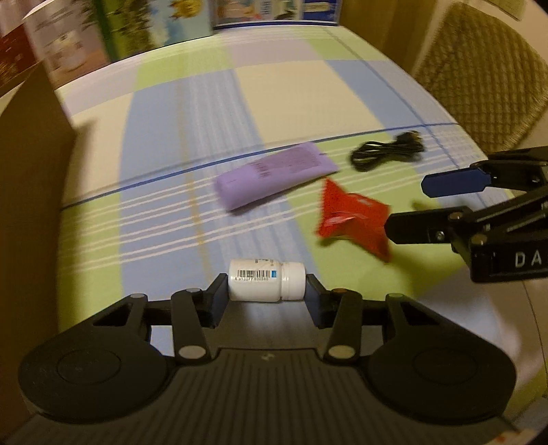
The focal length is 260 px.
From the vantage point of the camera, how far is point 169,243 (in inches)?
7.25

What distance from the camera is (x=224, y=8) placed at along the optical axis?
0.361m

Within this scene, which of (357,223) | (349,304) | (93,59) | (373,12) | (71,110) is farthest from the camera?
(373,12)

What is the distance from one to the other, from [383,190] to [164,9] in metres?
0.437

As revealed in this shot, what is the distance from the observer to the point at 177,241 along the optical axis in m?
0.185

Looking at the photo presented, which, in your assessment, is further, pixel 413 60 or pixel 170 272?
pixel 413 60

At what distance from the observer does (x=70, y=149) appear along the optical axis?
0.224 metres

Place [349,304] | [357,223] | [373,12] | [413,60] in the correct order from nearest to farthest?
1. [349,304]
2. [357,223]
3. [373,12]
4. [413,60]

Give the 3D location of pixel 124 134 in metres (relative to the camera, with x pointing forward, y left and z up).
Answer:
(0.243, 0.160, 0.093)

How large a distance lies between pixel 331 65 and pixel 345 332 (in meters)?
0.378

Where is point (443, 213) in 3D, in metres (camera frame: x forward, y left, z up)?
(0.109, -0.091, 0.002)

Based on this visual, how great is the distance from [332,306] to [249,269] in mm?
58

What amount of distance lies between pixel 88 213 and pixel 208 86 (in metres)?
0.207

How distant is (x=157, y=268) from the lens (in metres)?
0.173

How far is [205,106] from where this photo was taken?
0.266m

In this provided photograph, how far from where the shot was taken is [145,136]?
24.1 centimetres

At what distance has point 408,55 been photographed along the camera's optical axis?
2.218ft

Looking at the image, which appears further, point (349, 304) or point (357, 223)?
point (357, 223)

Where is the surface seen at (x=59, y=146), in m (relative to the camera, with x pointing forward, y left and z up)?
(0.200, 0.224, 0.076)

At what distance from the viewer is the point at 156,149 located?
23.1 cm

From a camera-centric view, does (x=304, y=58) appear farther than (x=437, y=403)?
Yes

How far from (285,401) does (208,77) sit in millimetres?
351
